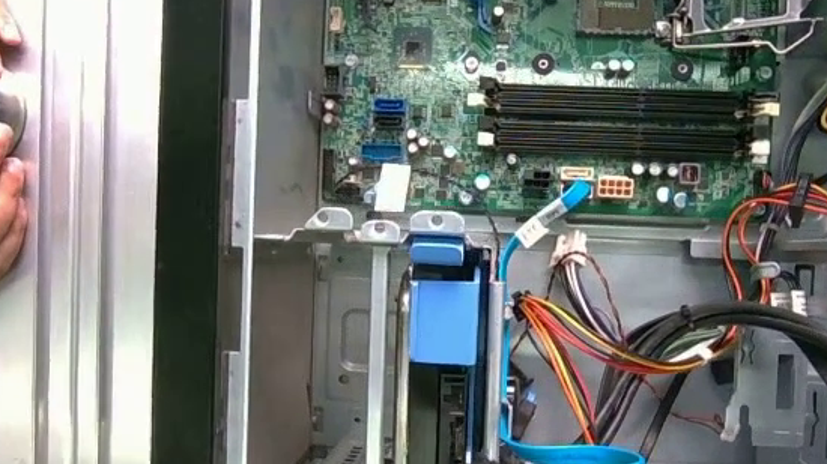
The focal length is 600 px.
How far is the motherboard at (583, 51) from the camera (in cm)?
32.3
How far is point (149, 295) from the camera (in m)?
0.35
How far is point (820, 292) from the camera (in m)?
0.27
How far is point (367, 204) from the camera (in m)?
0.33
